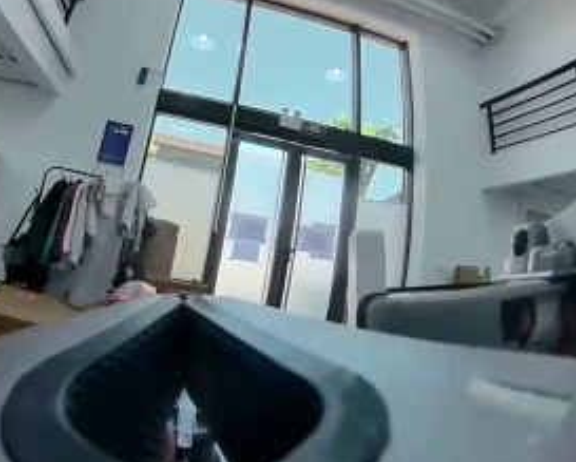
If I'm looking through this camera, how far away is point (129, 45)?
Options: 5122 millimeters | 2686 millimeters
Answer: 2686 millimeters
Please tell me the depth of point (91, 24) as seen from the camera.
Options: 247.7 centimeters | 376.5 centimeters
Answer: 247.7 centimeters
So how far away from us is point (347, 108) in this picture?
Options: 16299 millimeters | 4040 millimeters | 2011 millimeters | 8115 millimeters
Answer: 4040 millimeters
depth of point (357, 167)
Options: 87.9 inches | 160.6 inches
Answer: 160.6 inches
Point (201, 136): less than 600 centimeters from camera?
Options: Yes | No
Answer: Yes
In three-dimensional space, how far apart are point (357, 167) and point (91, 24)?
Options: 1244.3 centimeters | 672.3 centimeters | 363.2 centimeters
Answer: 363.2 centimeters
